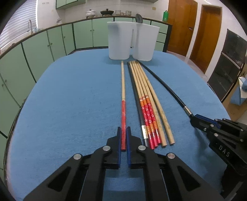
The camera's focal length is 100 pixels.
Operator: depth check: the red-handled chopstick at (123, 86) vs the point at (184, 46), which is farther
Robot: The point at (184, 46)
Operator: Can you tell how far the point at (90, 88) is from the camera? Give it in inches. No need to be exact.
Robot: 7 inches
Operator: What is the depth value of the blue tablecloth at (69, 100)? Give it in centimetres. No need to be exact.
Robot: 16 centimetres
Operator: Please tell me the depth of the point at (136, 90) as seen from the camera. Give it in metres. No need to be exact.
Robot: 0.18 metres
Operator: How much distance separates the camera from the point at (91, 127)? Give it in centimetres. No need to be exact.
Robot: 13 centimetres
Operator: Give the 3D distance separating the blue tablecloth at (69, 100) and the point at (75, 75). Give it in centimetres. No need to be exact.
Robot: 9 centimetres
